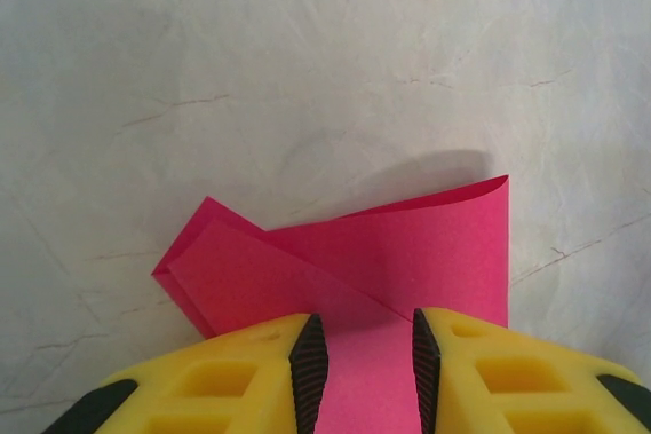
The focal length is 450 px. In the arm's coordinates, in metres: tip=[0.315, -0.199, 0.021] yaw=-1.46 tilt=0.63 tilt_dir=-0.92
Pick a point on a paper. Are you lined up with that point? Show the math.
Paper: at (389, 251)
Going straight down, the gripper lands at: (353, 322)
Offset right in the picture ~ 0.009 m
Offset up in the picture ~ 0.014 m
Picture right, in the arm's axes = (cos(yaw), sin(yaw)) = (cos(-1.46), sin(-1.46)) = (0.111, -0.994)
Picture up, in the arm's axes = (-sin(yaw), cos(yaw)) = (0.994, 0.111)
Move = offset right * picture right + offset up * picture up = 0.009 * (0.111, -0.994) + 0.014 * (0.994, 0.111) = (0.015, -0.007) m
Target = tip + move = (0.315, -0.199) + (0.015, -0.007) = (0.330, -0.206) m
Distance to move = sqrt(0.015**2 + (-0.007)**2) = 0.017 m
Lined up (within 0.02 m)? 0.017 < 0.02, so yes
